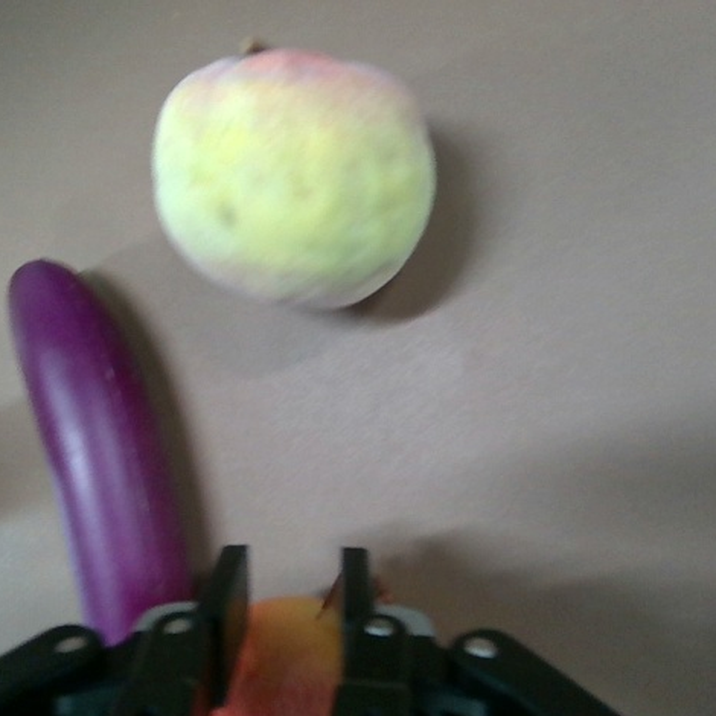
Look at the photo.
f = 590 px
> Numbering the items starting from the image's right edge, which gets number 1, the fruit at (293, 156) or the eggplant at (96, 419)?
the fruit
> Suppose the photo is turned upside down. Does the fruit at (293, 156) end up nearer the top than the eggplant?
no
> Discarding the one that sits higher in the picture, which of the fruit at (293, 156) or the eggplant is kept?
the eggplant
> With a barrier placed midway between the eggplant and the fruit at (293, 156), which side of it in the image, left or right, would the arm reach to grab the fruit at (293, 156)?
right
